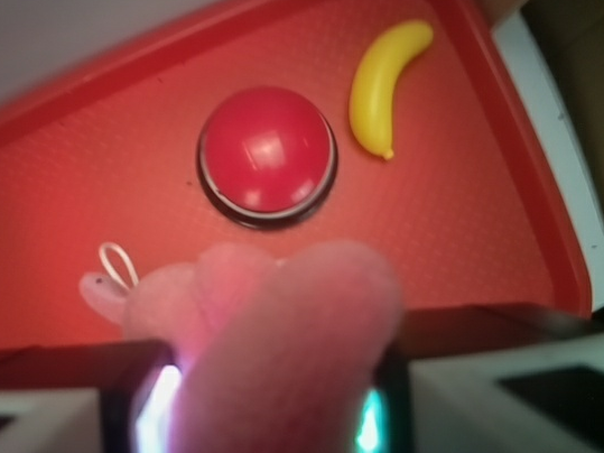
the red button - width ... 0.079 meters.
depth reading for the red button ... 0.206 meters.
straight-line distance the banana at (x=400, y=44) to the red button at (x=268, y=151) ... 0.108 meters.
